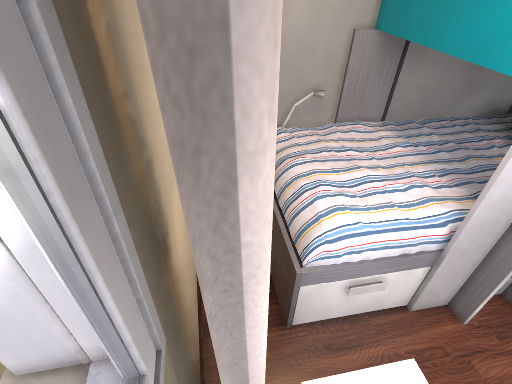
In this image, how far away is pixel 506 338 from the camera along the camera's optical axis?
1486 millimetres

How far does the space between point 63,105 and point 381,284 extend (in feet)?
4.667

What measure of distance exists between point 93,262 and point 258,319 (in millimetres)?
177

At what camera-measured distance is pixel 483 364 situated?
1.384 meters

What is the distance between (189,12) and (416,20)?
1.620 meters

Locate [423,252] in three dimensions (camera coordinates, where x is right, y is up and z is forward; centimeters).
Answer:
(76.2, -27.5, 132.3)

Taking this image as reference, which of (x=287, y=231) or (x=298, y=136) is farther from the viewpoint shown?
(x=298, y=136)

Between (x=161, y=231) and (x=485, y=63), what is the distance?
1.240 metres

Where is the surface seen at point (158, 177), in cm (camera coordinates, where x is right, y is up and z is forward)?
(-20.9, 3.1, 62.4)

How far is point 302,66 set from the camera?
1.719 m

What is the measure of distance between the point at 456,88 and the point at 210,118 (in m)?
2.431

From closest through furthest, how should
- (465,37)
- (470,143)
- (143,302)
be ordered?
1. (143,302)
2. (465,37)
3. (470,143)

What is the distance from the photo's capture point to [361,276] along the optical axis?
1.321 meters

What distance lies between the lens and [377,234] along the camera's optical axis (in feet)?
3.983

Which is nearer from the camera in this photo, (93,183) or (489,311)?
(93,183)

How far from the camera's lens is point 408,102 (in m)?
2.008

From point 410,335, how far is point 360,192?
0.791m

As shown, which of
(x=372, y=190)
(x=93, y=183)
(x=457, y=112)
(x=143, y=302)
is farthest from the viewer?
(x=457, y=112)

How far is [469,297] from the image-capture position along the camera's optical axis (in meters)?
1.480

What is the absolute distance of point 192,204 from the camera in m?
0.176

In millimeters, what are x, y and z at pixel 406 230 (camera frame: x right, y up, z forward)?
(641, -164, 1239)

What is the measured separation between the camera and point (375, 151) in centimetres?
170.1

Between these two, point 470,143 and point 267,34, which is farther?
point 470,143
